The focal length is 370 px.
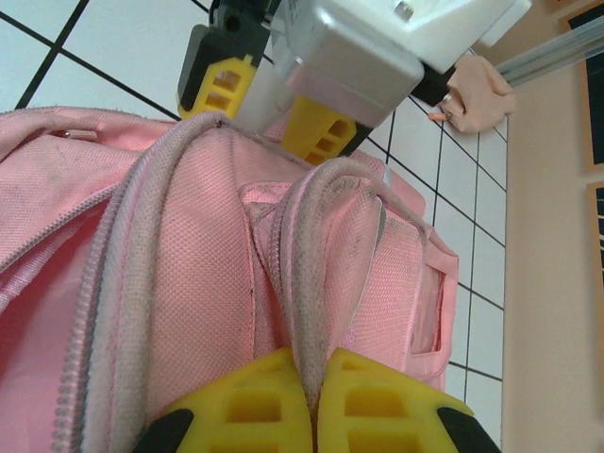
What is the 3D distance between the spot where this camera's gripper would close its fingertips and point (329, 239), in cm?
3.3

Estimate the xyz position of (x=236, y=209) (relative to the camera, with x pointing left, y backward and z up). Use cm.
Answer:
(1.7, -10.0, 0.5)

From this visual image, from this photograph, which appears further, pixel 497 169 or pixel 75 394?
pixel 497 169

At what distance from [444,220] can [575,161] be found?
294 mm

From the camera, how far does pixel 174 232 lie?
88mm

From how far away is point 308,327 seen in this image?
3.04 inches

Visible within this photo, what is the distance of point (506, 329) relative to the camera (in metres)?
0.546

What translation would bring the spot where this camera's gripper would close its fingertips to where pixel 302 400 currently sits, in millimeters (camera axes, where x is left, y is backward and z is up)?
(2, 27, 4)

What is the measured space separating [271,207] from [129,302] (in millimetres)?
44

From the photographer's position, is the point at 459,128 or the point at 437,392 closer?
the point at 437,392

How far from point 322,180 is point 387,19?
0.163 ft

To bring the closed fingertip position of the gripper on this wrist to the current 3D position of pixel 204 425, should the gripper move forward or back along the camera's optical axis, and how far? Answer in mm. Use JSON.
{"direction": "back", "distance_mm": 34}

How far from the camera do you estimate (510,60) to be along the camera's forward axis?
708 millimetres

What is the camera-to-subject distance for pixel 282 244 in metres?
0.087

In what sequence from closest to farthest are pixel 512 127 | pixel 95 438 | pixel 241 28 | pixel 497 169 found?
pixel 95 438
pixel 241 28
pixel 497 169
pixel 512 127

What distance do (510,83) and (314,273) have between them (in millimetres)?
822

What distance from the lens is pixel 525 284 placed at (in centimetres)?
57.2

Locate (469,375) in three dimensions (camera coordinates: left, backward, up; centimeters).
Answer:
(-21.0, -46.3, -18.1)

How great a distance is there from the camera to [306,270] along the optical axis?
0.081 m

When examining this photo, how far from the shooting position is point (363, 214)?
102mm

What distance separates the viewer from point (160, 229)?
0.086 meters

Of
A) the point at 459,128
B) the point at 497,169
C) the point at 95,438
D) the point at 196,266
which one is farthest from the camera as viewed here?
the point at 497,169

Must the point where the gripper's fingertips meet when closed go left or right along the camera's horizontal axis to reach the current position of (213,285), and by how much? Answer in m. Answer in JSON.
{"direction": "left", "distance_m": 0.023}

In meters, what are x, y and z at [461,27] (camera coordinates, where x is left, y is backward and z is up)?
(-0.046, -0.107, 0.059)

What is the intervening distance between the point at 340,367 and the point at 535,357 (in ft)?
1.880

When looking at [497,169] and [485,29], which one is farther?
[497,169]

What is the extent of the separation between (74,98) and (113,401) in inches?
8.54
